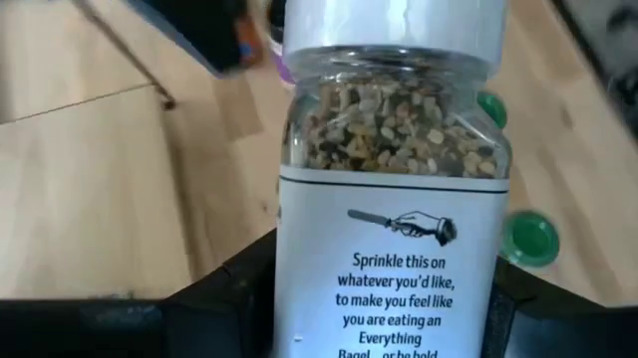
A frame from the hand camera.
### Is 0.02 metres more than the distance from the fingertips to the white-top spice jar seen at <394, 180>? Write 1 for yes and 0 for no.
0

